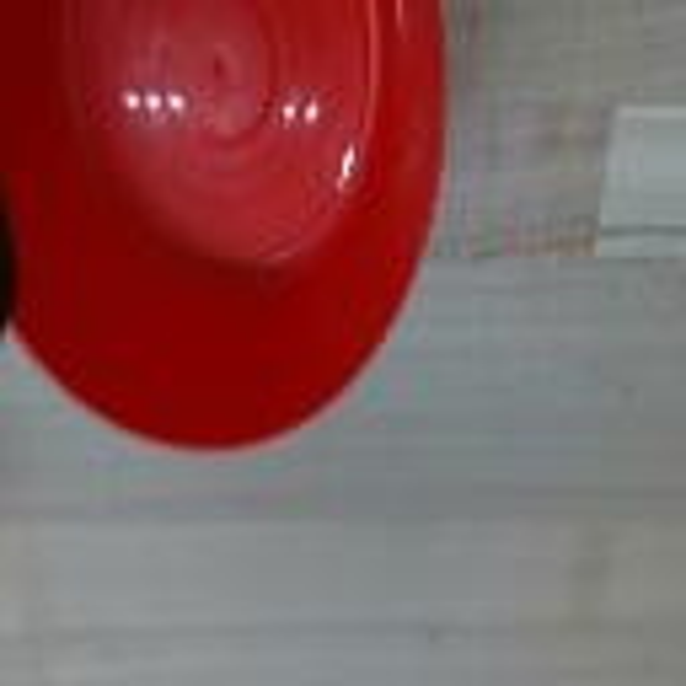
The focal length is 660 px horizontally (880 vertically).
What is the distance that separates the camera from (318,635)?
0.738 ft

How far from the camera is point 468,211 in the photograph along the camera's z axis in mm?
196

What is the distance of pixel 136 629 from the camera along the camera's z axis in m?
0.23

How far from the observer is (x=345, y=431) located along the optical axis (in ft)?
0.67

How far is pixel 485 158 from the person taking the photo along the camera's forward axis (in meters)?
0.19

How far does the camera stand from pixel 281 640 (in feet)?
0.74

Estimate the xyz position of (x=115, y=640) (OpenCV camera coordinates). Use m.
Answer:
(-0.079, 0.077, 0.229)

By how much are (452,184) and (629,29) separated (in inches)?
2.22

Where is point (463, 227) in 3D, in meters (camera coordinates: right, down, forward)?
(0.036, -0.025, 0.197)

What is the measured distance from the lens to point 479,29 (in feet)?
0.60

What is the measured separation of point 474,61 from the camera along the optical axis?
18.5 cm

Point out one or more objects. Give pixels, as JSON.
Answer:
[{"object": "bowl", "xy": [227, 200]}]
